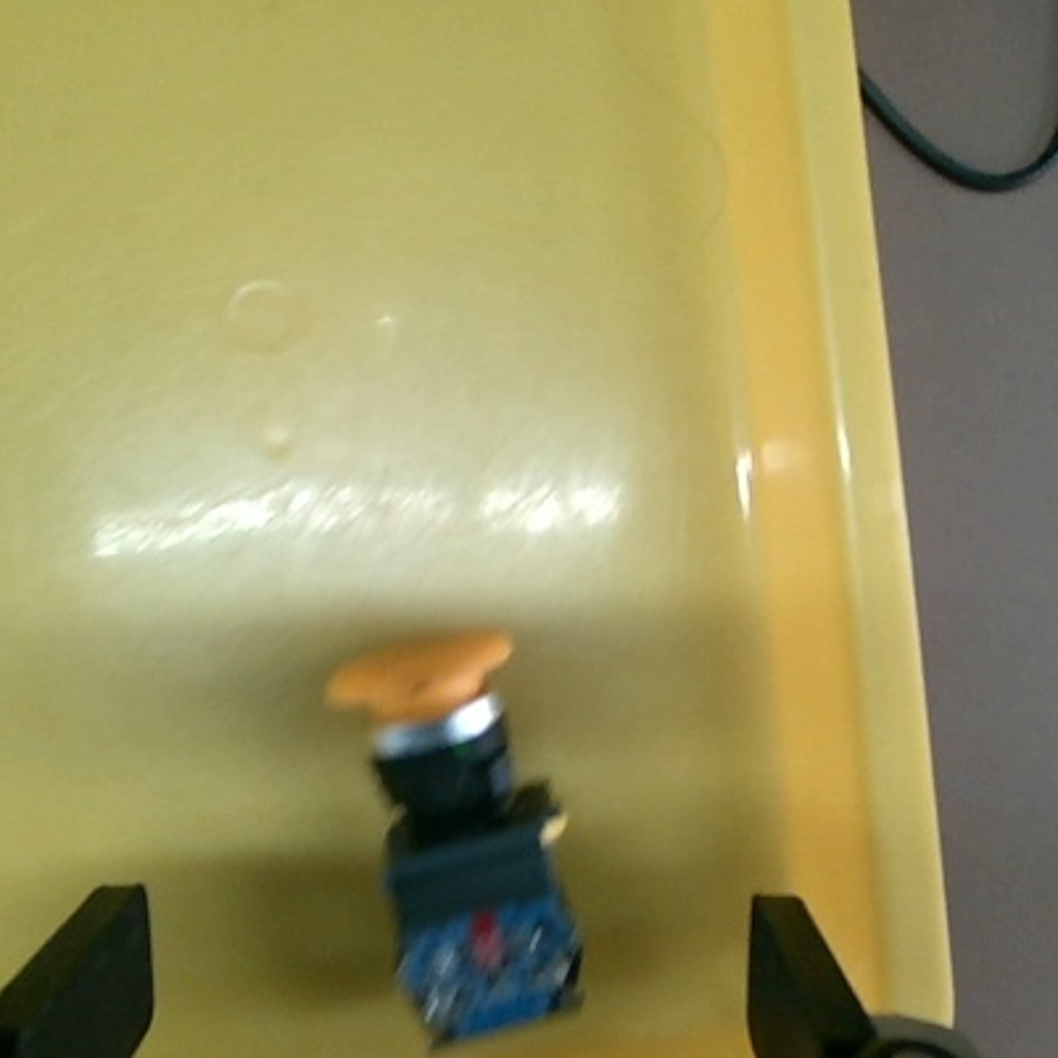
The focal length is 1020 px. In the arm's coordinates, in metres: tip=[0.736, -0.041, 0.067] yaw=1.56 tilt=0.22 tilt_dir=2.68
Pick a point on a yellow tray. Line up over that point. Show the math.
Yellow tray: at (204, 307)
Where the gripper would land: (451, 861)
Gap right in the picture ≈ -0.053 m
Gap up in the picture ≈ 0.120 m
Picture right, in the arm's axes = (cos(yaw), sin(yaw)) = (cos(1.56), sin(1.56)) = (0.011, 1.000)
Picture up, in the arm's axes = (-sin(yaw), cos(yaw)) = (-1.000, 0.011)
Move = gap right × picture right + gap up × picture up = -0.053 × (0.011, 1.000) + 0.120 × (-1.000, 0.011) = (-0.121, -0.052) m
Goal = tip + move = (0.736, -0.041) + (-0.121, -0.052) = (0.615, -0.093) m
Length of the move = √((-0.121)² + (-0.052)²) = 0.132 m
Lined up before moving (within 0.02 m)? 0.132 ≥ 0.02, so no
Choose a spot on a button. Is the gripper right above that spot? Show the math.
Button: at (426, 676)
Where the gripper would land: (451, 861)
Gap right in the picture ≈ -0.004 m
Gap up in the picture ≈ 0.037 m
Picture right, in the arm's axes = (cos(yaw), sin(yaw)) = (cos(1.56), sin(1.56)) = (0.011, 1.000)
Picture up, in the arm's axes = (-sin(yaw), cos(yaw)) = (-1.000, 0.011)
Move = gap right × picture right + gap up × picture up = -0.004 × (0.011, 1.000) + 0.037 × (-1.000, 0.011) = (-0.037, -0.004) m
Goal = tip + move = (0.736, -0.041) + (-0.037, -0.004) = (0.699, -0.045) m
Length of the move = √((-0.037)² + (-0.004)²) = 0.037 m
Lined up (within 0.02 m)? 0.037 ≥ 0.02, so no
